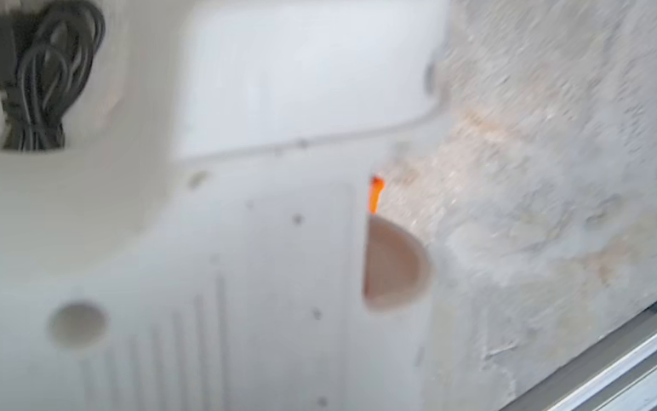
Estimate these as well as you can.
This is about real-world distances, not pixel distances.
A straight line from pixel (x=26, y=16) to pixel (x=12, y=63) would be eighteen millimetres long.
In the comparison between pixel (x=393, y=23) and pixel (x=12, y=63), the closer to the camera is pixel (x=393, y=23).
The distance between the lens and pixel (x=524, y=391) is three hundred twenty-two millimetres.
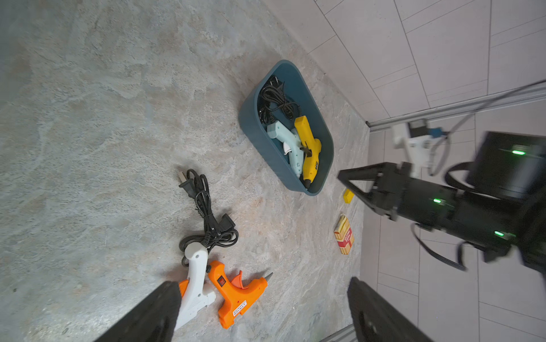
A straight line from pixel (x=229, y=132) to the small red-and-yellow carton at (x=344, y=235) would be four hundred seventy-two millimetres long.
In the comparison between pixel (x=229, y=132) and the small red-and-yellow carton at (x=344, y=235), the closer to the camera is pixel (x=229, y=132).
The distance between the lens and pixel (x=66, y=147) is two hundred six millimetres.
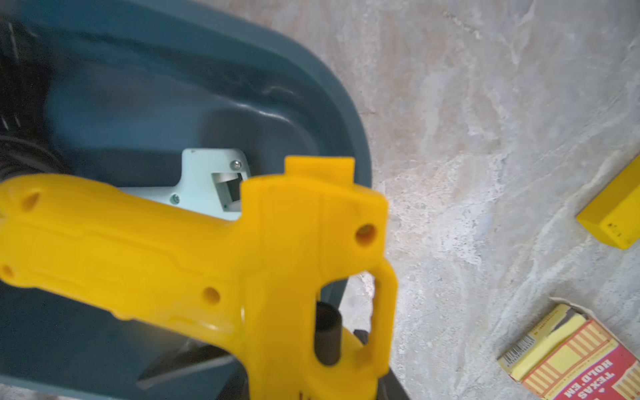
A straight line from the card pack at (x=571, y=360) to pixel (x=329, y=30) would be two hundred seventy-six millimetres long.
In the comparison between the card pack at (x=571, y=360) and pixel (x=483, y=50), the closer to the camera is pixel (x=483, y=50).
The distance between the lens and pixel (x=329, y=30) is one hundred thirty-two millimetres.
